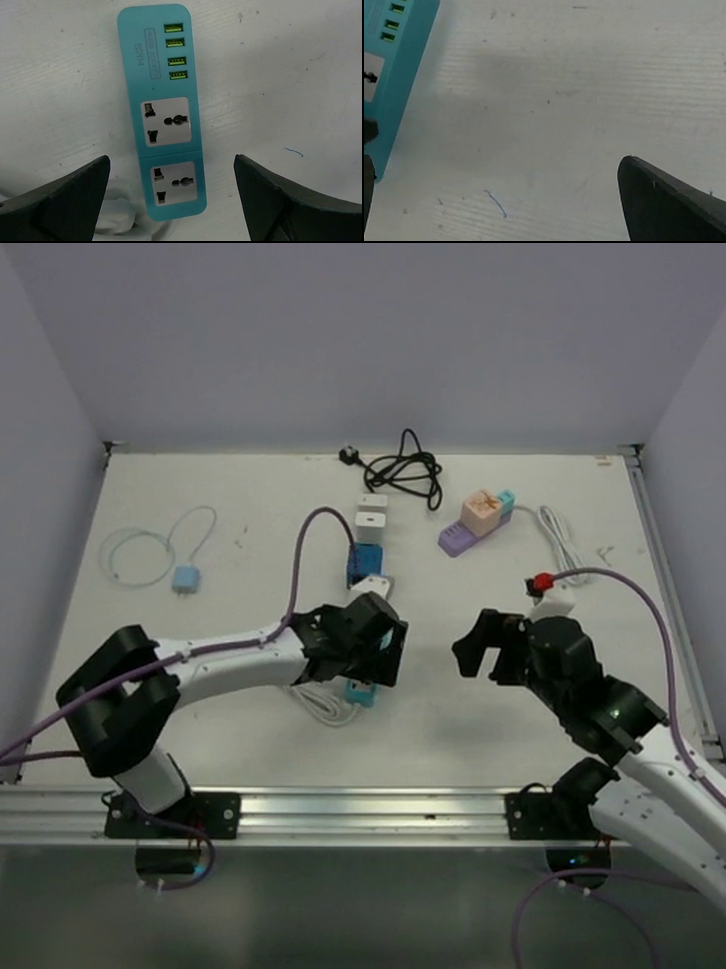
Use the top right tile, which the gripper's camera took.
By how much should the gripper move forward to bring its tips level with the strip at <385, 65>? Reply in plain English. In the pointing direction, the distance still to close between the jaws and the strip at <385, 65> is 14.4 centimetres.
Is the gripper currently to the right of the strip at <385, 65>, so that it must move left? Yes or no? yes
